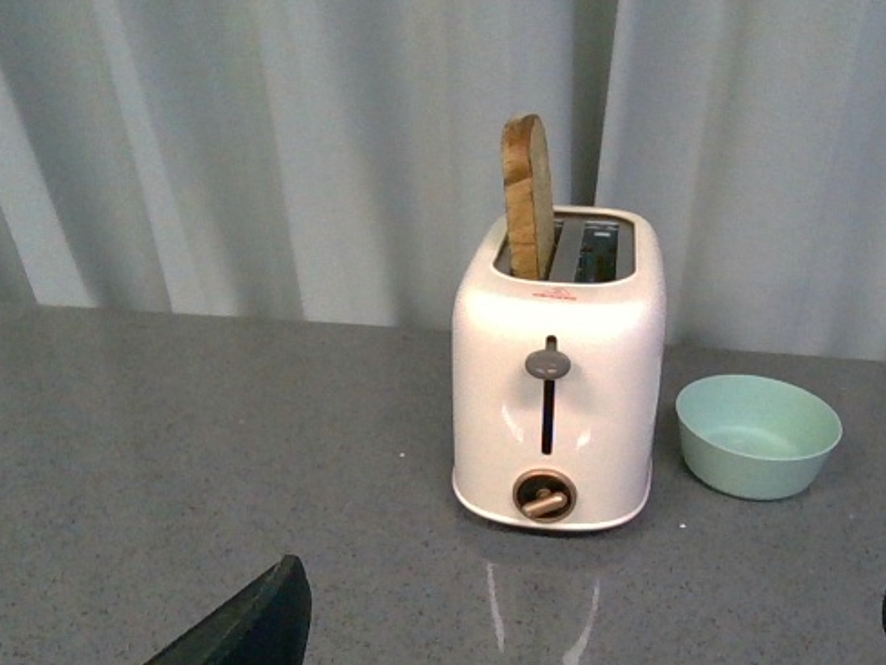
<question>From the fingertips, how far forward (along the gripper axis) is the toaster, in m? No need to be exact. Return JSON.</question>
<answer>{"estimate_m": 0.28}</answer>
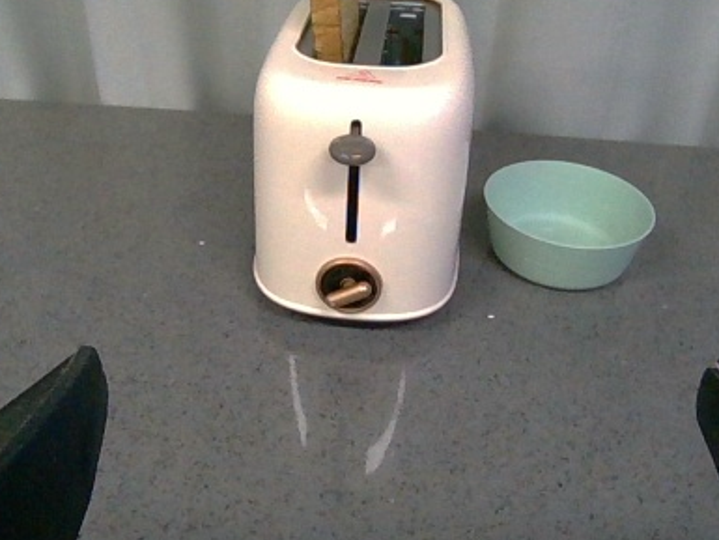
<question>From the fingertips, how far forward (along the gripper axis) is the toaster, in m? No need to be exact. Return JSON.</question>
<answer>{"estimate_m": 0.28}</answer>
